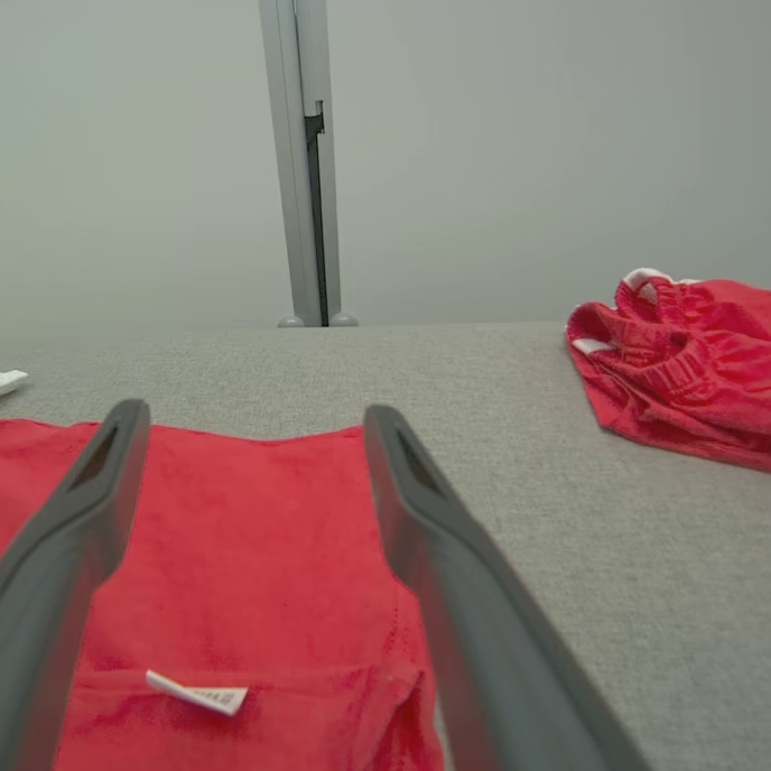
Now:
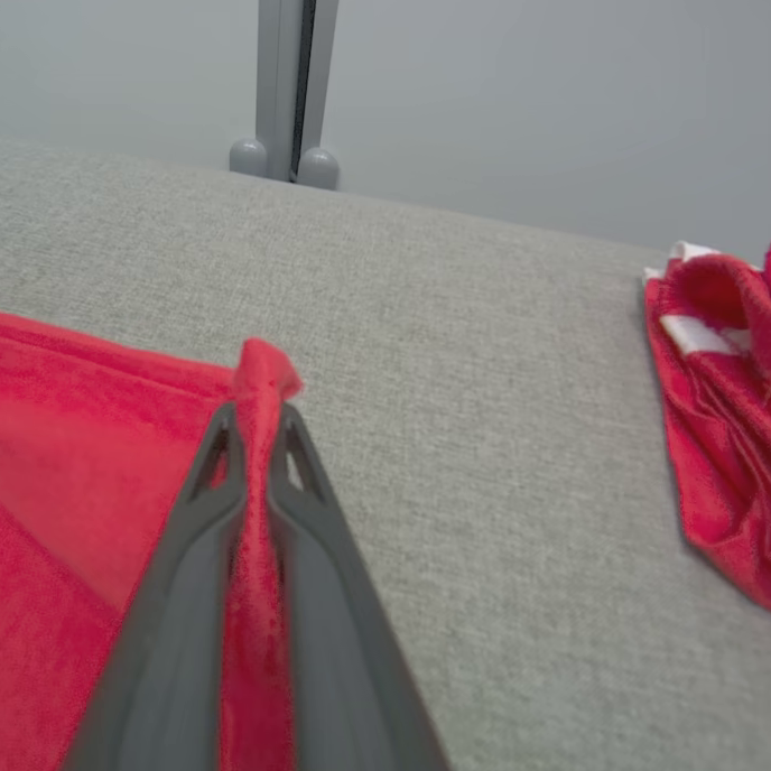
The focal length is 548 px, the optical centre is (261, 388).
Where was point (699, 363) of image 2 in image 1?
[594, 356]
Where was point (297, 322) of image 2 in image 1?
[375, 380]
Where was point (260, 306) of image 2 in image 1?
[352, 377]
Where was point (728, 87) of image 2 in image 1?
[611, 218]
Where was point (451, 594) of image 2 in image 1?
[488, 462]
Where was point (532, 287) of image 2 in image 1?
[500, 345]
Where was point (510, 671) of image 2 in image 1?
[524, 482]
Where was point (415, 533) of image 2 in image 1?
[464, 445]
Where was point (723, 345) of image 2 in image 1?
[607, 346]
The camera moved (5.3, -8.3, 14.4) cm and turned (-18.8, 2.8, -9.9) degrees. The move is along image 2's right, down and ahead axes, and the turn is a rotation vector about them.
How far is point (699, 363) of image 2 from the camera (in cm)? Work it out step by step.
Match in image 1: (594, 356)
Lens distortion: too large to triangulate
Depth: about 17.1 cm
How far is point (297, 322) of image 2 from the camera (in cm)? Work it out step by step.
Match in image 1: (375, 380)
Lens distortion: small
Corrected for the turn = (375, 380) rotated by (18.8, -2.8, 9.9) degrees = (368, 213)
Parallax in y = 213 - 322 = -109 px
Pixels from centre = 213 - 388 = -175 px
Depth = (focal length * move down - pixels from centre * move ahead) / parallax = (548 * (-8.3) - (-175) * 14.4) / (-109) = (-4548.4 - (-2520)) / (-109) = -2028.4 / (-109) = 18.6 cm
